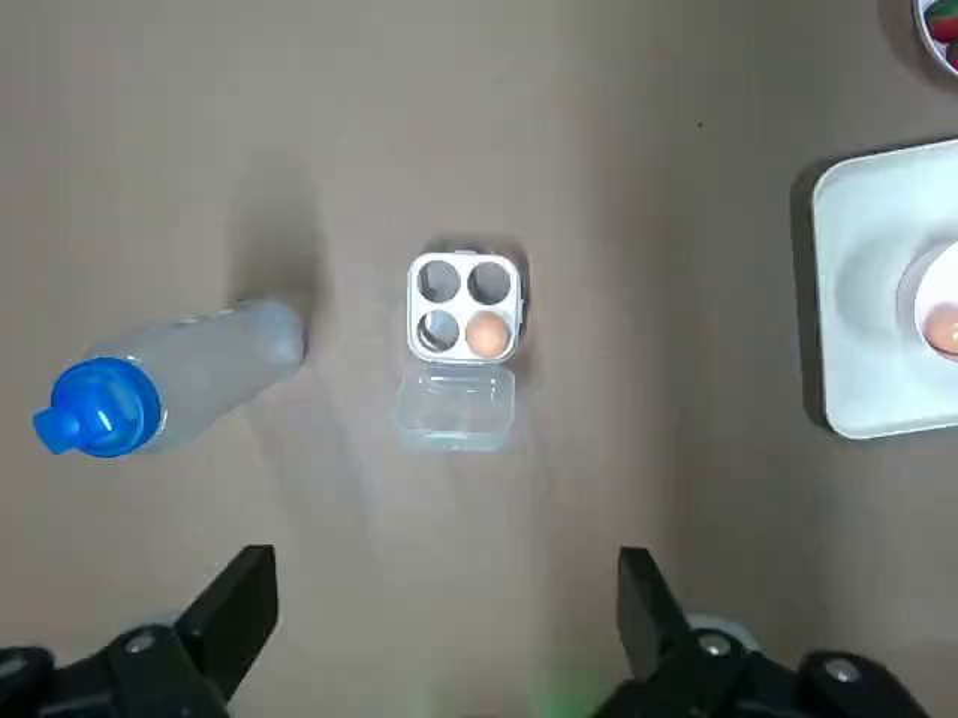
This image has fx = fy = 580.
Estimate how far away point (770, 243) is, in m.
0.542
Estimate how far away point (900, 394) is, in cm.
56.1
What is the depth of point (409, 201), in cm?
55.6
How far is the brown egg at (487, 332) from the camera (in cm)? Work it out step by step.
True span ≈ 4.3 cm
Endpoints: (487, 311), (487, 358)
Apparent span = 358 − 311 = 47 px
Depth = focal length × true span ÷ apparent span = 580 × 4.3 ÷ 47 = 53.1 cm
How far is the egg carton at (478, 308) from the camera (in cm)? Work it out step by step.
True span ≈ 10.7 cm
Endpoints: (407, 308), (521, 308)
Apparent span = 521 − 407 = 114 px
Depth = focal length × true span ÷ apparent span = 580 × 10.7 ÷ 114 = 54.4 cm
